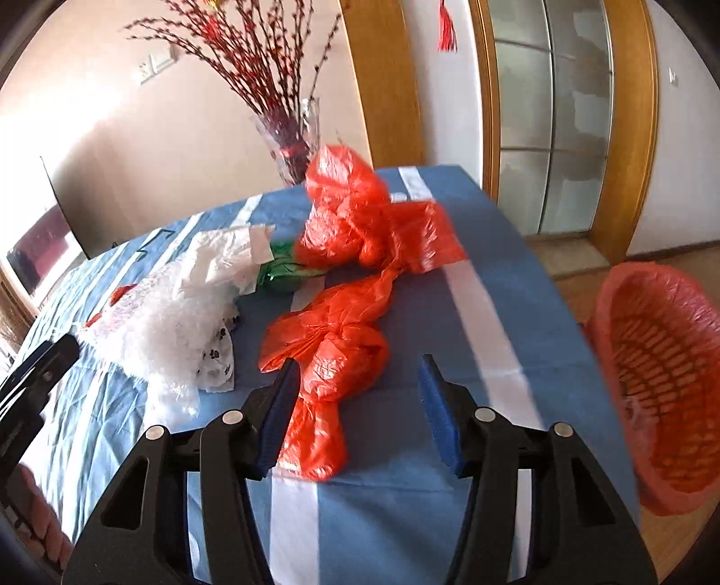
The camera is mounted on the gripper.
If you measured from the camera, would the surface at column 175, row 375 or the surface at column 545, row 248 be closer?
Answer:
The surface at column 175, row 375.
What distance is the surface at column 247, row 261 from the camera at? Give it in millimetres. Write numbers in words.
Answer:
Two hundred five millimetres.
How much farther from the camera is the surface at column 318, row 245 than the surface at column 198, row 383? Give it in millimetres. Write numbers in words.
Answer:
Forty-seven millimetres.
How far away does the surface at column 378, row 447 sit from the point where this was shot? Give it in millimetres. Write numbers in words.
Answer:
One hundred thirty-seven millimetres.
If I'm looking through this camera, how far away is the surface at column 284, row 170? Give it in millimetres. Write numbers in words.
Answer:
Four hundred eighty-five millimetres.
